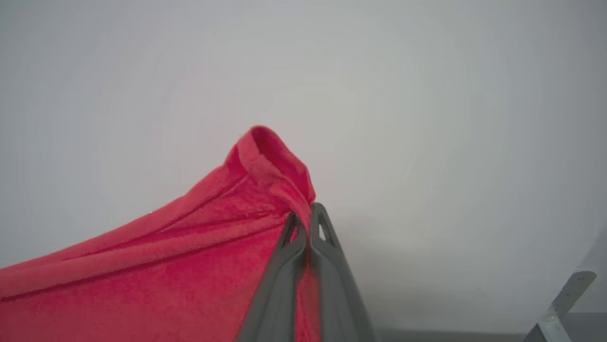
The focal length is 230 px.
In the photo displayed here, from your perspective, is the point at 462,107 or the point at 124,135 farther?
the point at 124,135

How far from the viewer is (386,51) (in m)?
0.19

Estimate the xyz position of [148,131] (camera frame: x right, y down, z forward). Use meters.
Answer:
(-0.171, -0.044, 0.259)

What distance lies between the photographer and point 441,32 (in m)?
0.18

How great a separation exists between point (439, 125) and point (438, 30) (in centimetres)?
8.0

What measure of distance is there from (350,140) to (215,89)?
0.14 meters

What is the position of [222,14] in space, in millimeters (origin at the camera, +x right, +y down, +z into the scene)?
(-66, -129, 189)

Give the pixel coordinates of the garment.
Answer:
[166,266]

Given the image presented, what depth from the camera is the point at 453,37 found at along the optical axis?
0.587ft

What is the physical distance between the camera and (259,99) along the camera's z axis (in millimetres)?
221

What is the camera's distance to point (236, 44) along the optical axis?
0.20 metres

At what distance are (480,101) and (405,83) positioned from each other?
6.9cm

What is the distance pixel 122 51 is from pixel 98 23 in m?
0.04

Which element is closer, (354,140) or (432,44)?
(432,44)

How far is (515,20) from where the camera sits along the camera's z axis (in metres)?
0.17

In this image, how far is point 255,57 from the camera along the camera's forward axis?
0.662 feet

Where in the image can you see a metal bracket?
[561, 303]

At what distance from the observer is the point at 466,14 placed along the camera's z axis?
0.17m

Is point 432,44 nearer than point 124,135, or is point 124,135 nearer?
point 432,44
